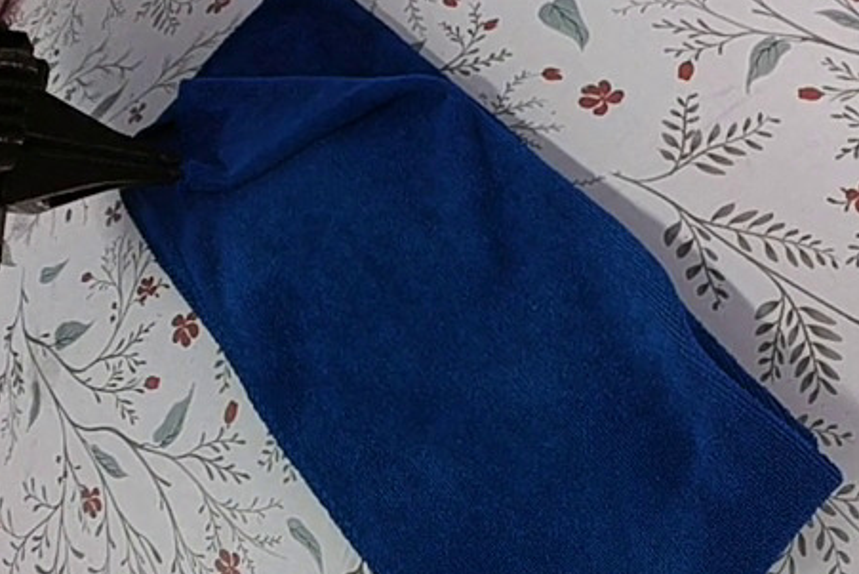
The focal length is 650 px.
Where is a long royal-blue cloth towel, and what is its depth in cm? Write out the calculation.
Location: (482, 372)
Endpoints: (305, 479), (607, 213)
Span in the image = sqrt((607 - 305)^2 + (479 - 213)^2) = 402 px
Real span: about 14.0 cm
Depth = focal length * real span / span in the image = 650 * 14.0 / 402 = 22.6 cm
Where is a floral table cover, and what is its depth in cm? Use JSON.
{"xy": [837, 105], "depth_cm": 21.6}
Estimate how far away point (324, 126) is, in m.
0.249
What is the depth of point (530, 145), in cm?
24.2
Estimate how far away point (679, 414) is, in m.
0.185
